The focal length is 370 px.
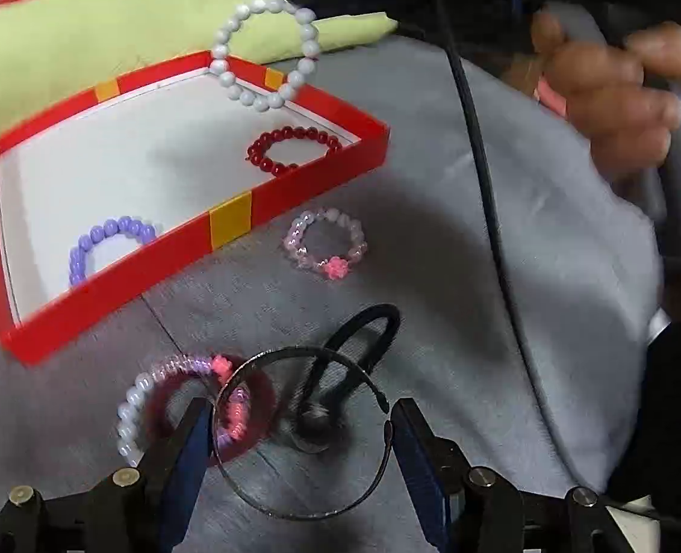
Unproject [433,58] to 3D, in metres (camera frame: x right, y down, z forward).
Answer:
(0.161, -0.361, 0.522)

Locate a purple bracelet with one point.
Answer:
(108, 248)

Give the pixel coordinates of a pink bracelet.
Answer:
(327, 248)

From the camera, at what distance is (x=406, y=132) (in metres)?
0.312

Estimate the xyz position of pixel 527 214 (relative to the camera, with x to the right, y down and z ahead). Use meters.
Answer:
(0.147, -0.051, 0.260)

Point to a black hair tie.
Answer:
(360, 344)

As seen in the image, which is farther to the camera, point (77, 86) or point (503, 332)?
point (77, 86)

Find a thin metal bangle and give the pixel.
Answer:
(240, 485)

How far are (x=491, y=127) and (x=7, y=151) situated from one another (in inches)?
19.91

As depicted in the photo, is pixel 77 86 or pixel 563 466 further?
pixel 77 86

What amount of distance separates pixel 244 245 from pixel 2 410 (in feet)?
0.528

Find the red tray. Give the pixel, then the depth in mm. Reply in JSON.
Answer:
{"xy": [234, 221], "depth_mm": 189}

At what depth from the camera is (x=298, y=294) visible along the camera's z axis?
18.1 cm

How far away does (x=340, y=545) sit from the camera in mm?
113

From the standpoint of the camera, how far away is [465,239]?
8.89 inches

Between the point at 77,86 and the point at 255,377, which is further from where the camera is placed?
the point at 77,86

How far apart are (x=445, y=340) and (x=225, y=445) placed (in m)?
0.113

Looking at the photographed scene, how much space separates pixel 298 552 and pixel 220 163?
23.5 centimetres

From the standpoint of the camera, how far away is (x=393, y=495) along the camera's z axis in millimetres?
128

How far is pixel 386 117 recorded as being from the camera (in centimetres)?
33.0

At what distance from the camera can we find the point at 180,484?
2.85 inches

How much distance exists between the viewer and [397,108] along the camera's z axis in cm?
35.1

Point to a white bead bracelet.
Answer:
(264, 52)
